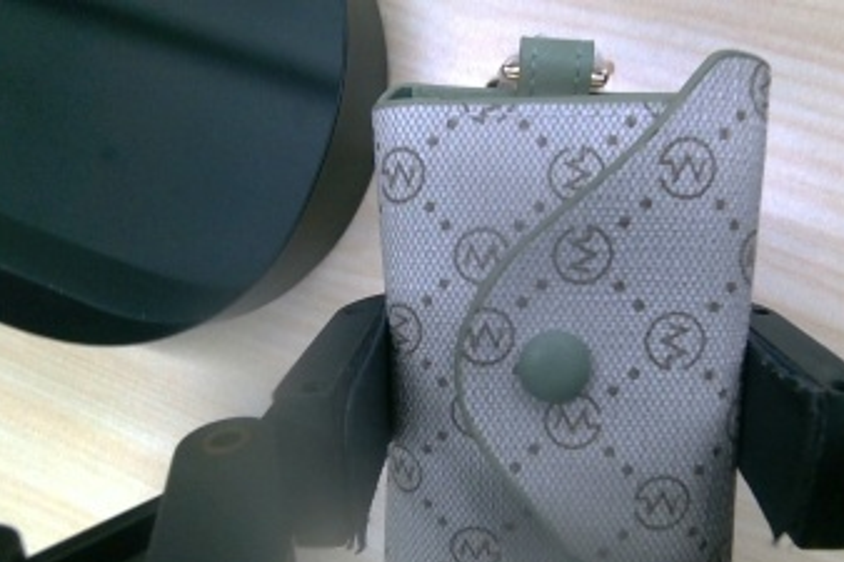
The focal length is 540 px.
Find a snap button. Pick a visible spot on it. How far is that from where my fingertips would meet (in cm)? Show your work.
Where the fingertips would meet: at (544, 331), depth ≈ 11.2 cm
Snap button: at (555, 353), depth ≈ 7.6 cm
Forward = object depth - fingertip depth = 7.6 - 11.2 = -3.6 cm
Right of the fingertips ≈ -0.1 cm
Down from the fingertips ≈ 0.1 cm
Total distance = √(forward² + right² + down²) = √((-3.6)² + (-0.1)² + 0.1²) = 3.6 cm
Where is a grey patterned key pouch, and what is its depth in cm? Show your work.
Location: (570, 196)
Opposite edges: (390, 318), (747, 318)
Size in the image = 747 - 390 = 357 px
Actual size ≈ 5.2 cm
Depth = focal length × actual size / size in the image = 540 × 5.2 / 357 = 7.9 cm
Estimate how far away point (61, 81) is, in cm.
16.8
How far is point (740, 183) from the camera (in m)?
0.072
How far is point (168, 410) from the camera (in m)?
0.180
